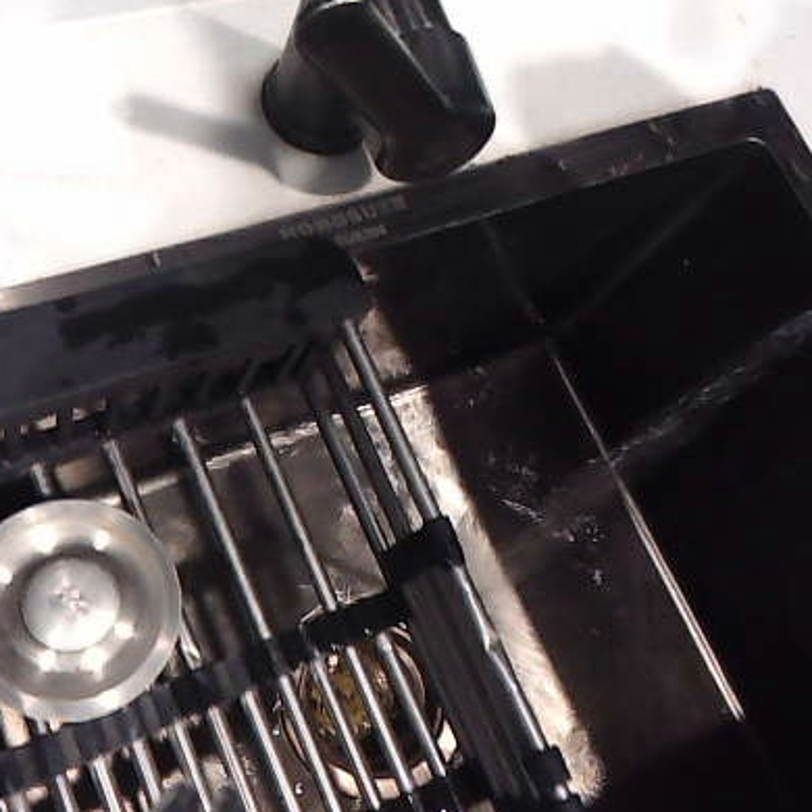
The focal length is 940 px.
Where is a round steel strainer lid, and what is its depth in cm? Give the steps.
Pixel: (67, 596)
Edge pixels: (20, 710), (115, 509)
Size in the image = √((115 − 20)² + (710 − 509)²) = 222 px
Actual size ≈ 8.4 cm
Depth = focal length × actual size / size in the image = 940 × 8.4 / 222 = 35.6 cm
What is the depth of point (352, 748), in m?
0.389
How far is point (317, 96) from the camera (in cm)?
37.2
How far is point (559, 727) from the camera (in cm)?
56.1
